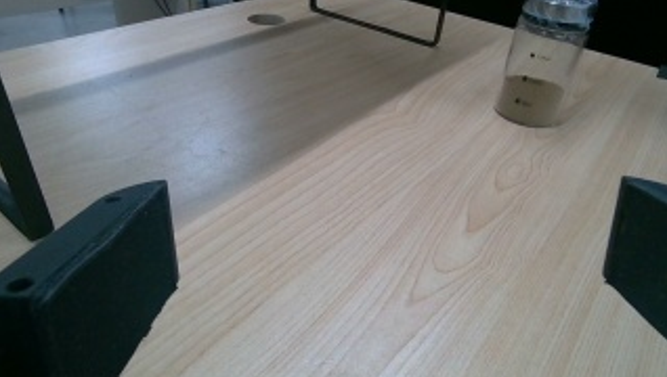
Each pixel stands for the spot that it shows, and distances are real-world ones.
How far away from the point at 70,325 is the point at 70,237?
0.048ft

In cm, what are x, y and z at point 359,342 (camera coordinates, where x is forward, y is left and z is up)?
(23.6, -1.3, -7.8)

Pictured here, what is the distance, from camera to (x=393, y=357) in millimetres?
230

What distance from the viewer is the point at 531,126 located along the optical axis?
44.7cm

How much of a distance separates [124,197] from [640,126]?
52.3 cm

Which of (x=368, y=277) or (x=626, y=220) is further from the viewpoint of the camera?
(x=368, y=277)

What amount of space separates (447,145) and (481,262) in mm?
144

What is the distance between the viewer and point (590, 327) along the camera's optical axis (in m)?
0.25

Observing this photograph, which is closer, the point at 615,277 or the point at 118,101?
the point at 615,277

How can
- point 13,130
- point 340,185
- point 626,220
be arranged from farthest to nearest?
1. point 340,185
2. point 13,130
3. point 626,220

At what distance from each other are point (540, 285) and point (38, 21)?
7.379ft

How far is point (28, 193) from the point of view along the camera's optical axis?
25.9 cm

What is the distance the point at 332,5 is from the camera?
2.499ft

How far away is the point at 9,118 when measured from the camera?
0.23 metres

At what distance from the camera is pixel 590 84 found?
1.802ft

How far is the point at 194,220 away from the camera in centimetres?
30.2

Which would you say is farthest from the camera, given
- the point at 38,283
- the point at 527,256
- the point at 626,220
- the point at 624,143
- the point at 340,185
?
the point at 624,143

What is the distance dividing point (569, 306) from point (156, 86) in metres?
0.41

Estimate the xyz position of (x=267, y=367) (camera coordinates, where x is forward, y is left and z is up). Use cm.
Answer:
(22.1, 3.1, -8.5)

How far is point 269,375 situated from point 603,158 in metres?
0.35

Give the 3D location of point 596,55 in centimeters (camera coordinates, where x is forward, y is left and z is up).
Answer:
(64.2, -38.1, 19.3)

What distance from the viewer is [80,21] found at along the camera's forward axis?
189.7cm
